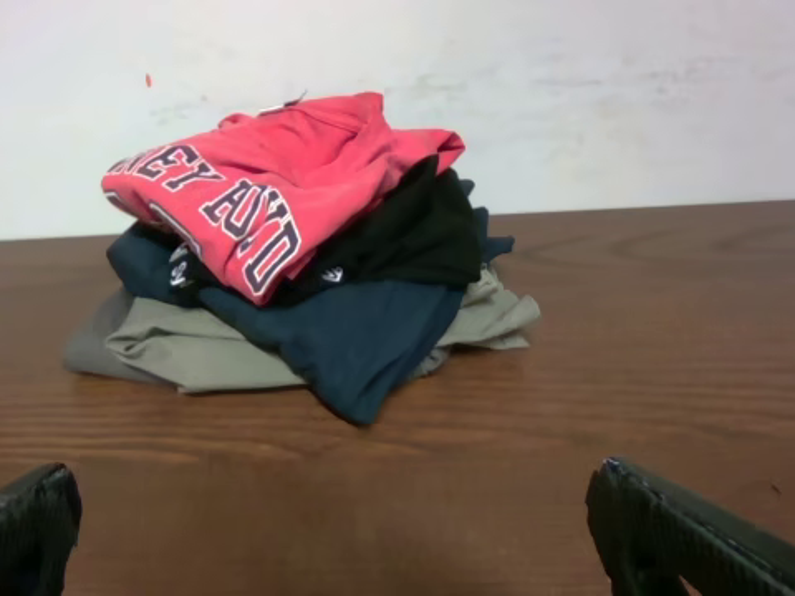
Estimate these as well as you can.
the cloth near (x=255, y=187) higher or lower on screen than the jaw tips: higher
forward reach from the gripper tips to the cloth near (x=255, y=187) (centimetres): 26.3
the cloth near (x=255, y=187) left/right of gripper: left
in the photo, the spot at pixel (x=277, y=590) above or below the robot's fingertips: below
